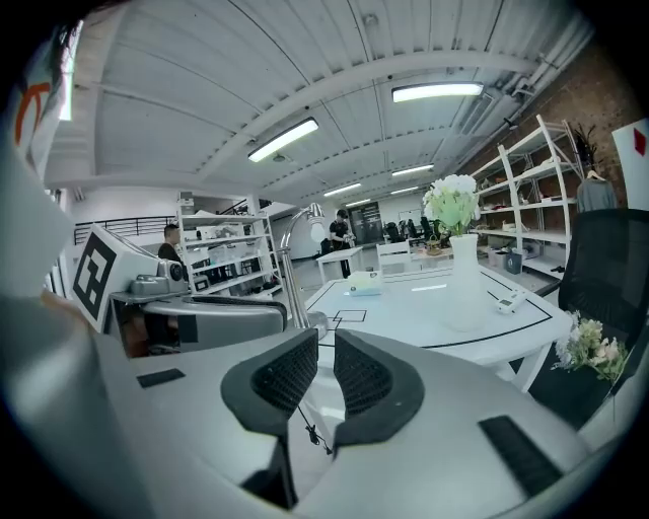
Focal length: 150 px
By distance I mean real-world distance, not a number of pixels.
Distance from point 281,150 to point 364,211? Reply in plain English.
Answer: That's roughly 11.0 ft.
For point 364,211 and point 404,247, which is farther from the camera? Reply in plain English.
Answer: Farther: point 364,211
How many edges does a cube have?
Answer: Twelve edges
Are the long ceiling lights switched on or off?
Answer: Switched on
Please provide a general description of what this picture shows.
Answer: The picture shows a wide-angle view from a gripper of a bright indoor workspace with a white table holding a vase of flowers, a desk lamp, white shelving units and people in the background.
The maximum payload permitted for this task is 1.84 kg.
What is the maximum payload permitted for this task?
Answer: 1.84 kg
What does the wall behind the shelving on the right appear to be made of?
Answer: The wall appears to be made of brick.
